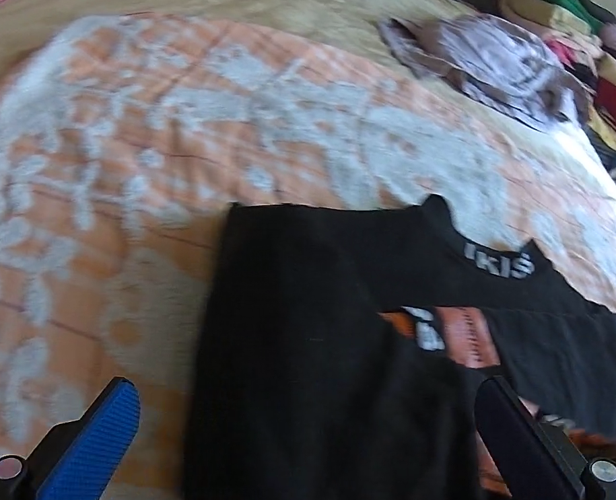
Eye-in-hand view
Estimate the distance from the camera to the point at [381, 145].
Answer: Depth: 39.4 cm.
Do you think the point at [339, 146] or the point at [456, 406] is closer to the camera?
Answer: Going with the point at [456, 406].
What is the depth value of the point at [240, 341]?
Answer: The point at [240, 341] sits about 18.9 cm away.
